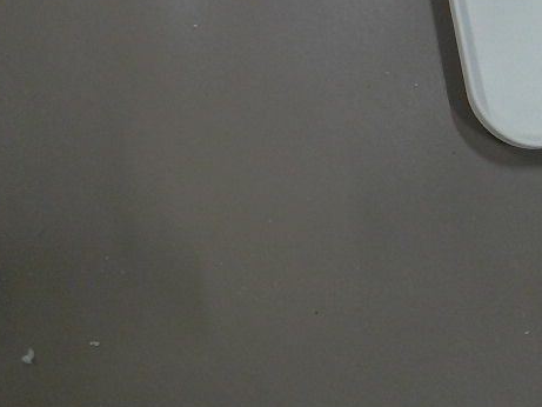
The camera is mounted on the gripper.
Please report the distance between the lens and the surface at (516, 247). Answer in millimetres. Tell me briefly. Answer: 292 mm or so.
Give me the depth of the surface at (71, 73). Answer in millimetres. Tell me briefly. Answer: That's 281 mm.
How distant is the surface at (54, 221) from the surface at (330, 339), in millimetres? Tell me briefly. Answer: Roughly 144 mm in a straight line.
Between the surface at (540, 317) and the surface at (516, 247), what's the distance, in millimetres? Tell me briefly. Answer: Roughly 37 mm in a straight line.
